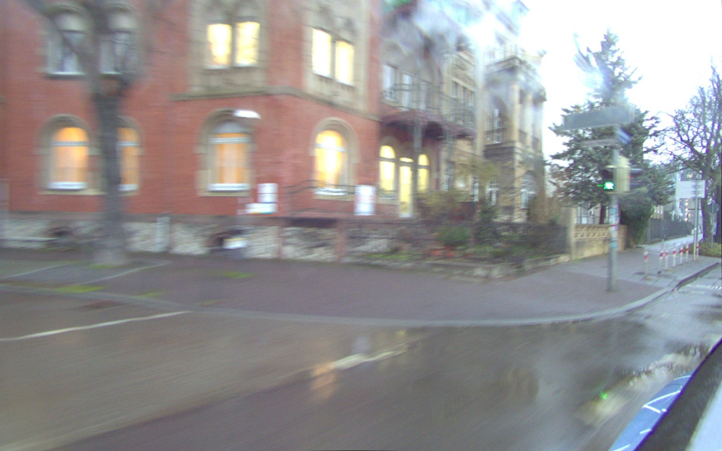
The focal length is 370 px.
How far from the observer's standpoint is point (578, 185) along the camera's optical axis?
20.3 m

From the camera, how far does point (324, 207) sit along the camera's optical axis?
12.9 metres

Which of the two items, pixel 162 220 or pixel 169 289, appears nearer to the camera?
pixel 169 289

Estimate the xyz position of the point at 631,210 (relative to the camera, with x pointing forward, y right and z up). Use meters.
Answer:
(23.15, 17.09, 0.66)

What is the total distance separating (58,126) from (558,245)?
61.9ft

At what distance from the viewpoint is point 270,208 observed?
11.9 metres

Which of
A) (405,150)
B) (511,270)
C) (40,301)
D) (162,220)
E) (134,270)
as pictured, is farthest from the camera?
(405,150)

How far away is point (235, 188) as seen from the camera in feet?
41.0

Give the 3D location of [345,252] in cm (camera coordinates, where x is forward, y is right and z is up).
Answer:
(1111, -31, -89)

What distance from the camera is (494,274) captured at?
939 cm

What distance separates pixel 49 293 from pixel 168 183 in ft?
21.9

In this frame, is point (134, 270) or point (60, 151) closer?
point (134, 270)

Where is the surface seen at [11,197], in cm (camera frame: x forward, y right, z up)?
(1365, -1260, 85)

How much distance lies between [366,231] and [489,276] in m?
3.90

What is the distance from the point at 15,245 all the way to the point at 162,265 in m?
8.48

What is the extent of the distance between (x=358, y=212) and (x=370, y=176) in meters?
3.44

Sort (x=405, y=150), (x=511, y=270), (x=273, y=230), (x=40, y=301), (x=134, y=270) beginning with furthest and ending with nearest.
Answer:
(x=405, y=150)
(x=273, y=230)
(x=511, y=270)
(x=134, y=270)
(x=40, y=301)

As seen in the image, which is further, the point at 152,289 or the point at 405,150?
the point at 405,150

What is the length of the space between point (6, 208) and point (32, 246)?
1.70m

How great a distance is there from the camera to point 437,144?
713 inches

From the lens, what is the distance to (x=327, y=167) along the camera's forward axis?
45.0ft

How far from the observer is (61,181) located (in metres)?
13.8

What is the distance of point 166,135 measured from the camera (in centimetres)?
1307
